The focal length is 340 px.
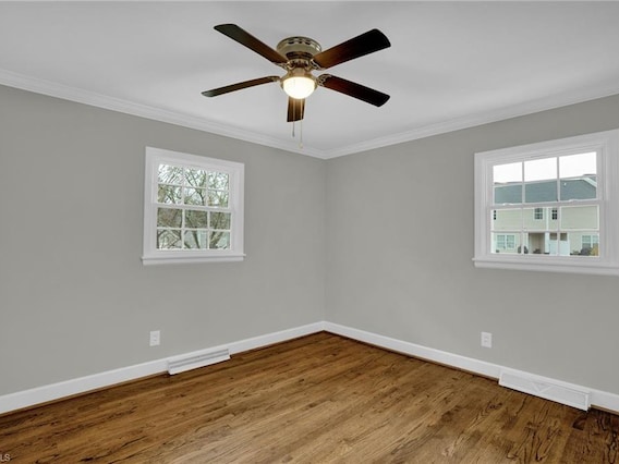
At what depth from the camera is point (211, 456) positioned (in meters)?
2.08

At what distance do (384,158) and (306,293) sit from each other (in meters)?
2.03

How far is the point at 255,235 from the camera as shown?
413 centimetres

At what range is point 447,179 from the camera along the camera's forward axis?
11.9 ft

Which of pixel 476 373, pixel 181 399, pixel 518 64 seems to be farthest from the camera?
pixel 476 373

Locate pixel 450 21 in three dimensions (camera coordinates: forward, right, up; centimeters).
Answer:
(193, 79, 118)

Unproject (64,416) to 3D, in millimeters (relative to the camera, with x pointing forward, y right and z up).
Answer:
(2521, -1776, -1341)

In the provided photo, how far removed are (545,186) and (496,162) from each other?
0.48 m

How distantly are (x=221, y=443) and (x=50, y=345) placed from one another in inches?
65.2

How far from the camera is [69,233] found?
285 cm

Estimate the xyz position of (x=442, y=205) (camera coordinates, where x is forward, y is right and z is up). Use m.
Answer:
(3.67, 1.43, 0.28)

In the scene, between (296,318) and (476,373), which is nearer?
(476,373)

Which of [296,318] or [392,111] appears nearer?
[392,111]

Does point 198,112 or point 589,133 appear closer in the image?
point 589,133

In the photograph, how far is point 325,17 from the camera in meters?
1.90

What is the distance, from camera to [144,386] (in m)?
3.04

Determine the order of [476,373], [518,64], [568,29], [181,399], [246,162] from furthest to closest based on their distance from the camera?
1. [246,162]
2. [476,373]
3. [181,399]
4. [518,64]
5. [568,29]

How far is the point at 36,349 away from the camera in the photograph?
2.70 m

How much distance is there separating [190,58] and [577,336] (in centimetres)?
367

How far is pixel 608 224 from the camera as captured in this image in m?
2.67

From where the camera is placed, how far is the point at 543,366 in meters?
2.98

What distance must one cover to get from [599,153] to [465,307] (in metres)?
1.75

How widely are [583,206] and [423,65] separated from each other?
1.79 metres
